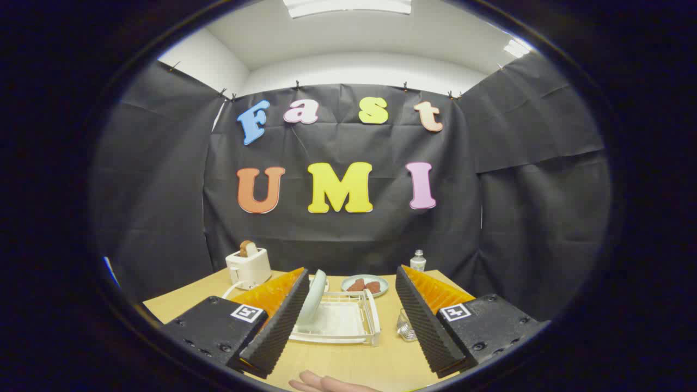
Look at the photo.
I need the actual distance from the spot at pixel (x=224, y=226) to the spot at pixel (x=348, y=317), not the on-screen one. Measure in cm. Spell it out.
ninety centimetres

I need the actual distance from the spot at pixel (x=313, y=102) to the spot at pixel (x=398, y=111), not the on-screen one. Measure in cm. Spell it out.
fifty-seven centimetres

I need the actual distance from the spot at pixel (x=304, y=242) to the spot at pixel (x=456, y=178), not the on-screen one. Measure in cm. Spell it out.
one hundred centimetres

